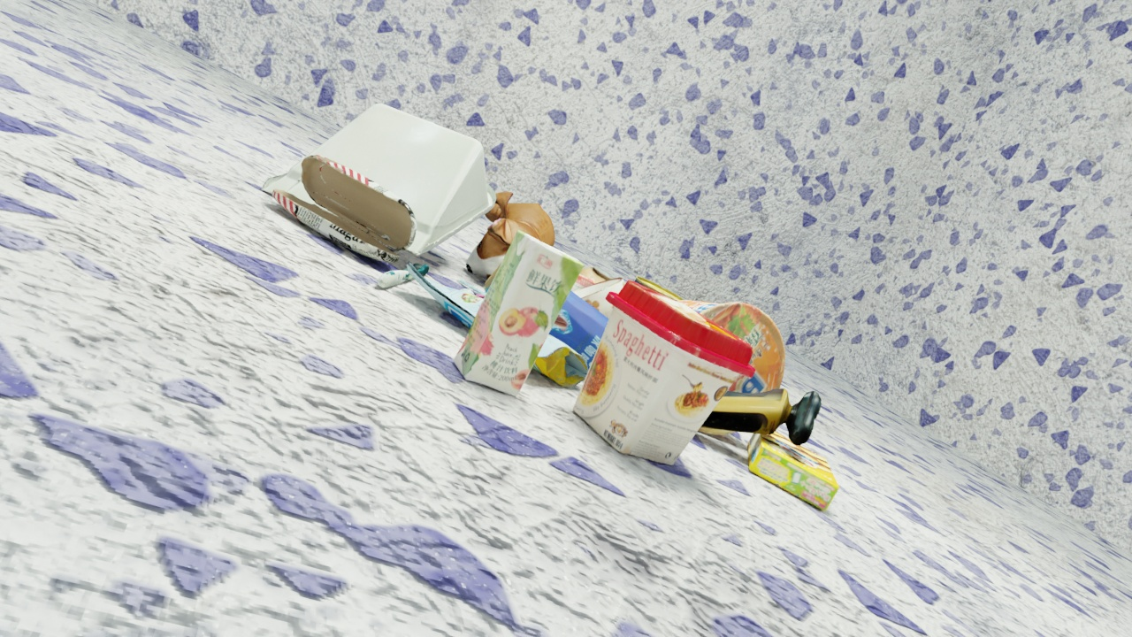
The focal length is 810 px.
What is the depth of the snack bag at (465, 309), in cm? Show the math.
Edge pixels: (408, 265), (584, 378)
Real span: about 20.6 cm
Apparent span = sqrt((584 - 408)^2 + (378 - 265)^2) = 209 px
Depth = focal length * real span / apparent span = 810 * 20.6 / 209 = 79.8 cm
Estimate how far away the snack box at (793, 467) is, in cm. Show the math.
Edge pixels: (749, 444), (836, 492)
Real span: about 10.9 cm
Apparent span = sqrt((836 - 749)^2 + (492 - 444)^2) = 99 px
Depth = focal length * real span / apparent span = 810 * 10.9 / 99 = 89.2 cm
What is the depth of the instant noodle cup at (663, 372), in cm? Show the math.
Edge pixels: (607, 293), (749, 376)
Real span: about 14.0 cm
Apparent span = sqrt((749 - 607)^2 + (376 - 293)^2) = 164 px
Depth = focal length * real span / apparent span = 810 * 14.0 / 164 = 69.1 cm
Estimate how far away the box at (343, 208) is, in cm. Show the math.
Edge pixels: (275, 188), (395, 262)
Real span: about 15.4 cm
Apparent span = sqrt((395 - 275)^2 + (262 - 188)^2) = 141 px
Depth = focal length * real span / apparent span = 810 * 15.4 / 141 = 88.5 cm
